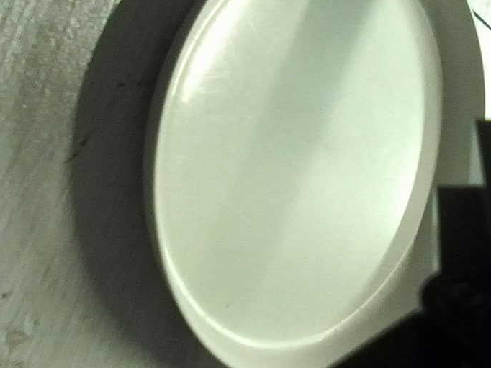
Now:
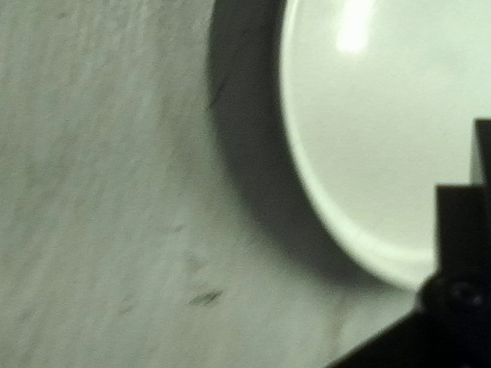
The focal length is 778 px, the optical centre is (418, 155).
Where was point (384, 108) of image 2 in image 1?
[255, 182]
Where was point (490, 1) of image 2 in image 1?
[373, 87]
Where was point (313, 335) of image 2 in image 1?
out of view
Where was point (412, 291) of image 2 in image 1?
out of view
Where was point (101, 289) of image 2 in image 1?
out of view
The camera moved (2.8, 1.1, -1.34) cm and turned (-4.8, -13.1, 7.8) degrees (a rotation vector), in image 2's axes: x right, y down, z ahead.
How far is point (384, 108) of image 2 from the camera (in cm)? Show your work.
In image 1: (255, 182)
Lens distortion: small
Corrected for the turn = (255, 182) rotated by (4.8, 13.1, -7.8) degrees = (435, 126)
Disparity in x = 435 − 384 = 51 px
Pixels from centre = 435 − 418 = 17 px
Depth = (focal length × move right − pixels from centre × move ahead) ÷ disparity = (778 × 2.8 − 17 × (-1.34)) ÷ 51 = (2178.4 − (-22.78)) ÷ 51 = 2201.18 ÷ 51 = 43.2 cm
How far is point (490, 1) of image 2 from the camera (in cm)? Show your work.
In image 1: (373, 87)
Lens distortion: small
Corrected for the turn = (373, 87) rotated by (4.8, 13.1, -7.8) degrees = (539, 14)
Disparity in x = 539 − 490 = 49 px
Pixels from centre = 539 − 418 = 121 px
Depth = (focal length × move right − pixels from centre × move ahead) ÷ disparity = (778 × 2.8 − 121 × (-1.34)) ÷ 49 = (2178.4 − (-162.14)) ÷ 49 = 2340.54 ÷ 49 = 47.8 cm
